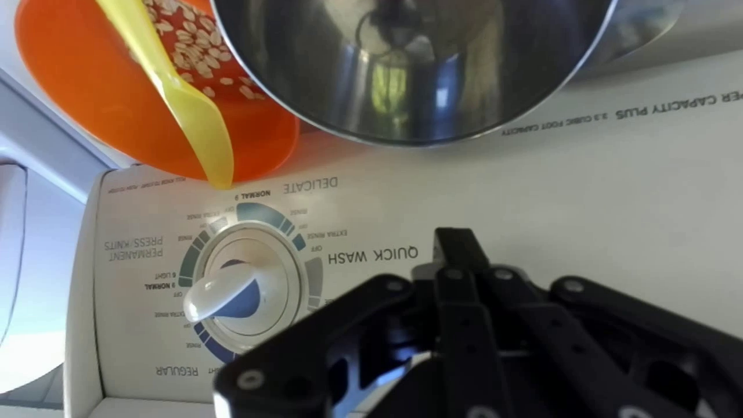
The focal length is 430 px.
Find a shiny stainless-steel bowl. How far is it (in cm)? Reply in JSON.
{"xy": [418, 87], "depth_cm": 16.7}
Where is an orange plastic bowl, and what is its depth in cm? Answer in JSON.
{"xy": [87, 104], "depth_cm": 21.2}
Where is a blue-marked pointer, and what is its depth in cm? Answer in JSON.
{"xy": [244, 290], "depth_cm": 21.0}
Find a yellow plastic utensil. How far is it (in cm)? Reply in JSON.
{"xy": [197, 124], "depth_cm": 19.8}
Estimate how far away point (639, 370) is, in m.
0.103
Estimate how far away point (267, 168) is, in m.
0.227
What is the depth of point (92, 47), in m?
0.209
